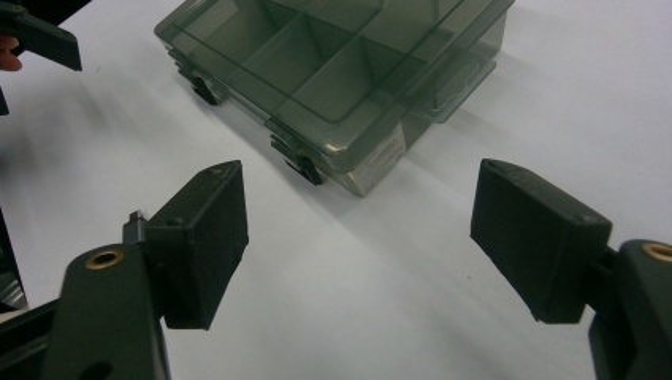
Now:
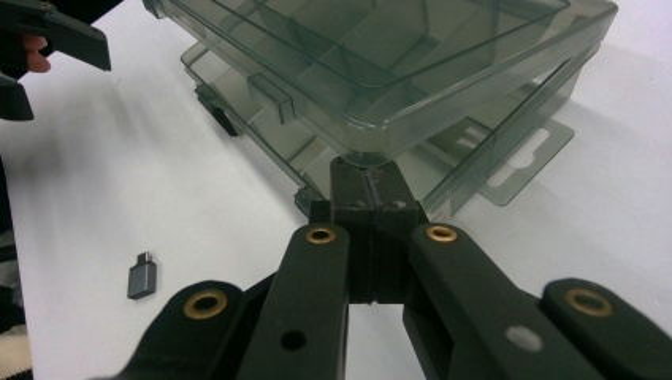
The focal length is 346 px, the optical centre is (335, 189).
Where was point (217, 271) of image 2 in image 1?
hidden
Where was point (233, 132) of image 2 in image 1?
[213, 102]
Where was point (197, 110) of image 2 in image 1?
[177, 87]
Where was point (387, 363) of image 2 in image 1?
[358, 269]
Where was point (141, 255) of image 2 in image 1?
[133, 214]
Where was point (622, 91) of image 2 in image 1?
[541, 40]
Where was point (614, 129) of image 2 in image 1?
[536, 69]
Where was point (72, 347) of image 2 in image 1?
hidden
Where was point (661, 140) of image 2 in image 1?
[571, 75]
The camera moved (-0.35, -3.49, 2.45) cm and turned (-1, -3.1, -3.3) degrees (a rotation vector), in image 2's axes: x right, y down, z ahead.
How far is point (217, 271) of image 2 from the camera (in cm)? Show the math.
Match in image 1: hidden, so can't triangulate
Estimated depth ≈ 18.8 cm
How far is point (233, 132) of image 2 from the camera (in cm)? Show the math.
Match in image 1: (213, 102)
Lens distortion: small
Corrected for the turn = (213, 102) rotated by (1, 3.1, 3.3) degrees = (238, 91)
Parallax in y = 91 − 132 = -41 px
Pixels from centre = 91 − 189 = -98 px
Depth = (focal length × move down − pixels from centre × move ahead) ÷ parallax = (346 × (-3.49) − (-98) × 2.45) ÷ (-41) = (-1207.54 − (-240.1)) ÷ (-41) = -967.44 ÷ (-41) = 23.6 cm
